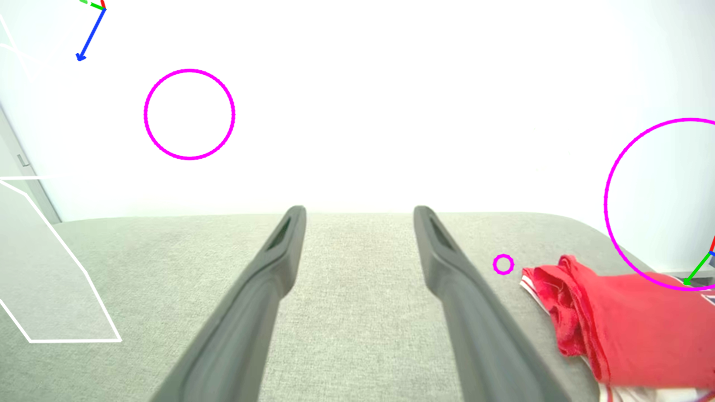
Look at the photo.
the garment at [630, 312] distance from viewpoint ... 205 millimetres
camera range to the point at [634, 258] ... 344 millimetres
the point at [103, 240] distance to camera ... 459 millimetres
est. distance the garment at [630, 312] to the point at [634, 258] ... 204 millimetres
